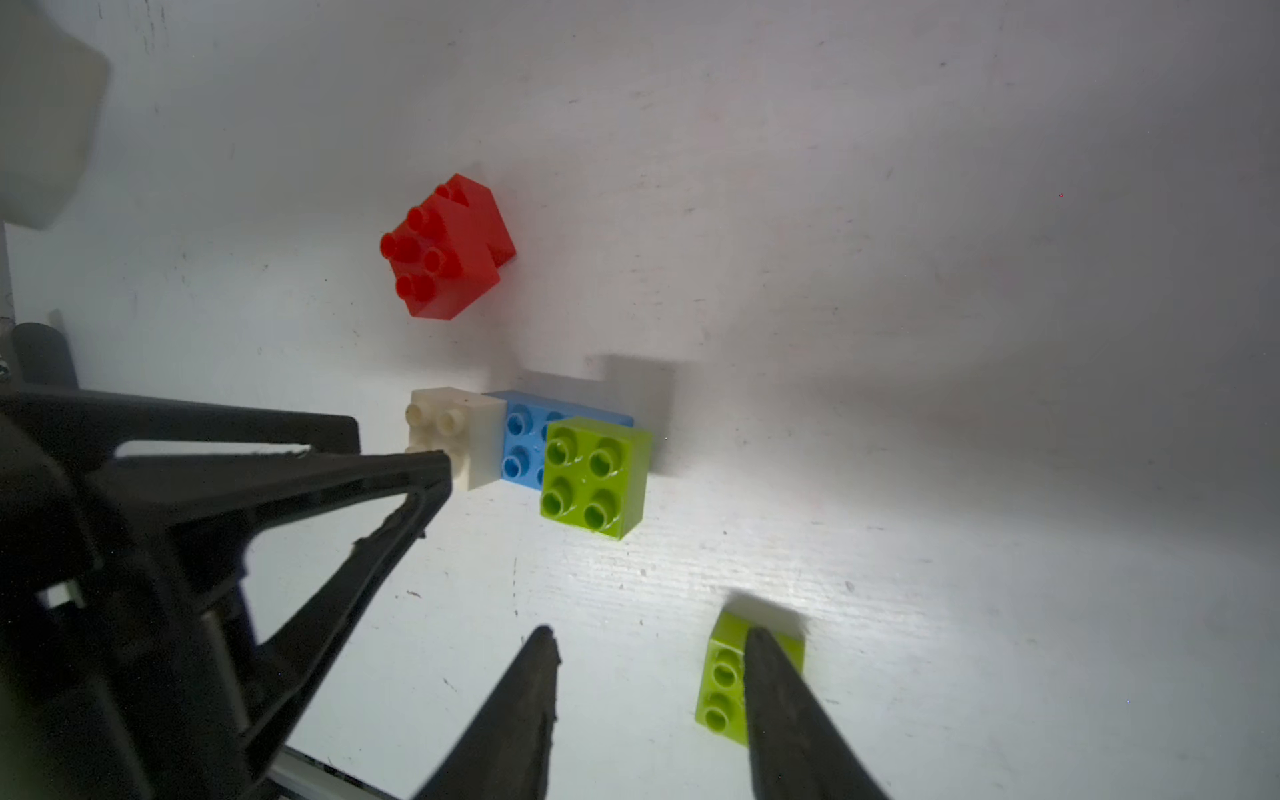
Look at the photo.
Question: What size is the red studded plastic brick seen at (x=447, y=240) along its longest edge (cm)? A rough figure will do.
Answer: 5

Question: Farther one, the lime-green brick seen at (x=597, y=454) or the blue brick seen at (x=531, y=409)?
Answer: blue brick

Question: Give me the range from the camera to the red studded plastic brick seen at (x=447, y=240). Answer in cm. A rough figure will do.
Answer: 16

Question: Q: distance between the red studded plastic brick seen at (x=447, y=240) and the lime-green brick seen at (x=597, y=454) (cm)? A rough figure will do.
Answer: 9

